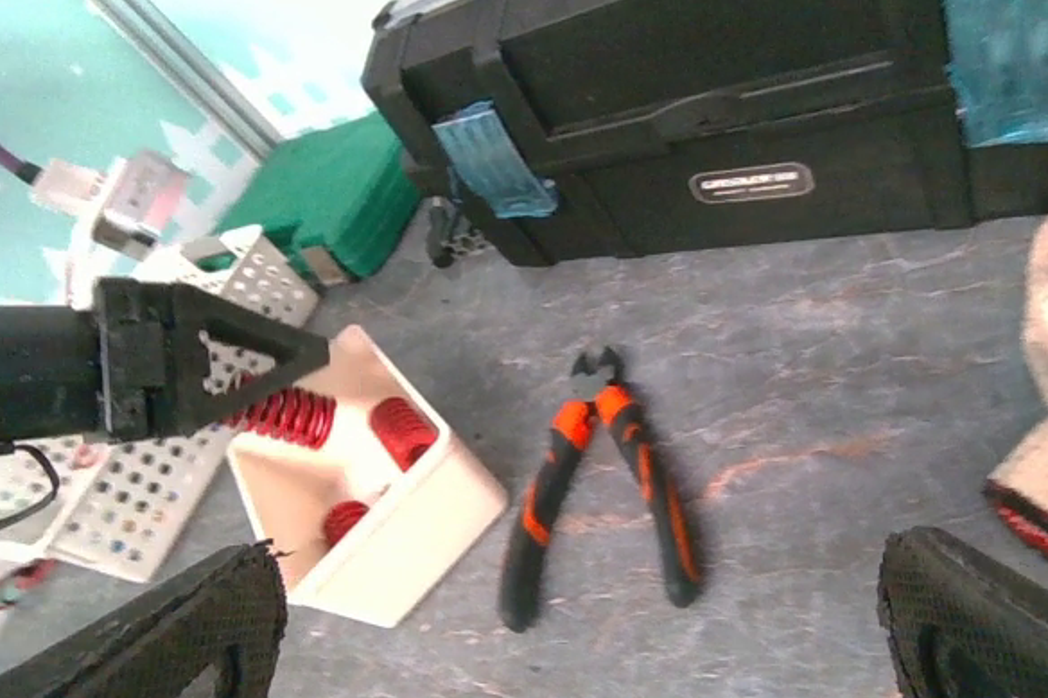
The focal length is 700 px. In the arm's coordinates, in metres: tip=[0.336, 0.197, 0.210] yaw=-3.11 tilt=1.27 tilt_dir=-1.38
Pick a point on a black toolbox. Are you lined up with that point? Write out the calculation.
Black toolbox: pixel (713, 76)
Spot straight below the gripper: below the image
Offset right in the image: about 0.034 m
Offset up in the image: about 0.246 m
Image right, in the arm's axes = (cos(yaw), sin(yaw)) = (cos(-3.11), sin(-3.11)) = (-1.000, -0.032)
Image up, in the arm's axes = (-sin(yaw), cos(yaw)) = (0.032, -1.000)
Move = offset right * image right + offset up * image up = 0.034 * (-1.000, -0.032) + 0.246 * (0.032, -1.000) = (-0.026, -0.247) m
Goal = tip + move = (0.336, 0.197) + (-0.026, -0.247) = (0.310, -0.050) m
Length of the move = sqrt((-0.026)^2 + (-0.247)^2) = 0.248 m
Lined up (within 0.02 m)? 0.248 >= 0.02, so no
